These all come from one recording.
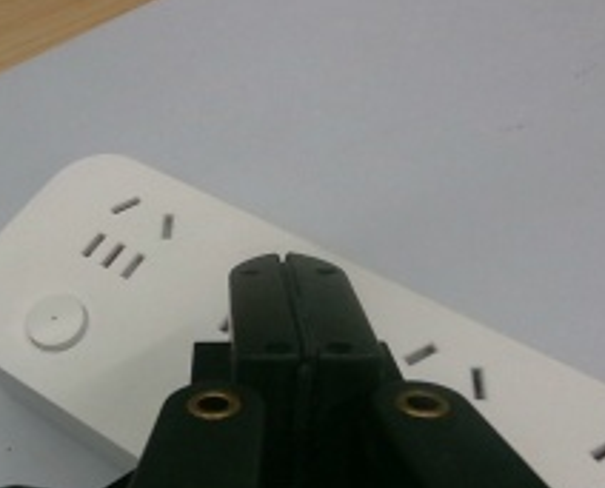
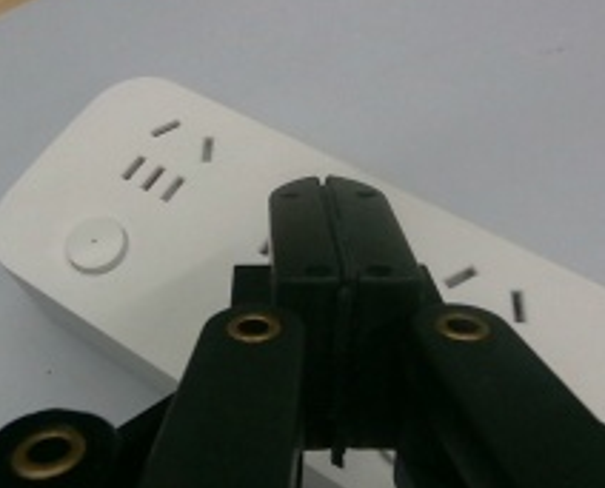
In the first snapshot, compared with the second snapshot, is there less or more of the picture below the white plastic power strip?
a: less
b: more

a

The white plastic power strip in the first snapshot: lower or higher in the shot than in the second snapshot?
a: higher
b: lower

b

